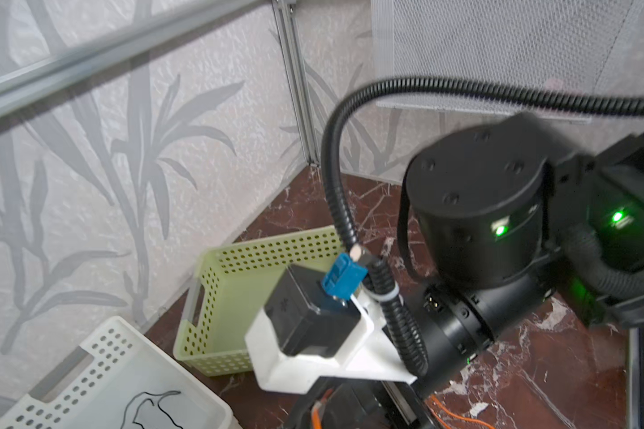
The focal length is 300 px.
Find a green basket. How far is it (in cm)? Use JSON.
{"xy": [238, 272], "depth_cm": 61.0}
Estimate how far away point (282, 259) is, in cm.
59.4
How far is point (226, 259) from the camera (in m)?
0.59
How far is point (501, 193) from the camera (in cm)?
12.6
